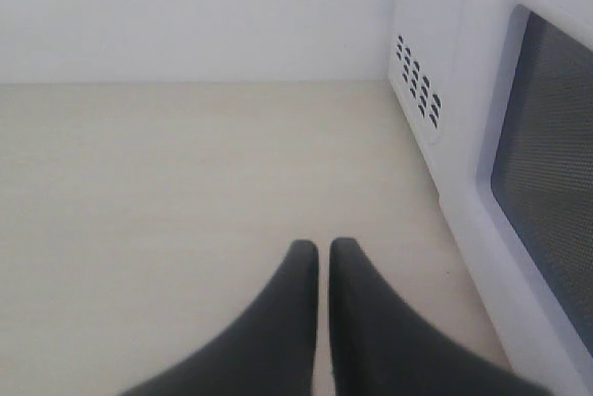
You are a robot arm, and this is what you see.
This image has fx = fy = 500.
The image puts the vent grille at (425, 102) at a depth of 0.47 m.
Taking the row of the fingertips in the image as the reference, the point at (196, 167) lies above it.
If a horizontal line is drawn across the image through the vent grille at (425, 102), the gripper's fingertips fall below it.
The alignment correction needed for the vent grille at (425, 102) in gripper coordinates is 0.09 m right and 0.04 m down.
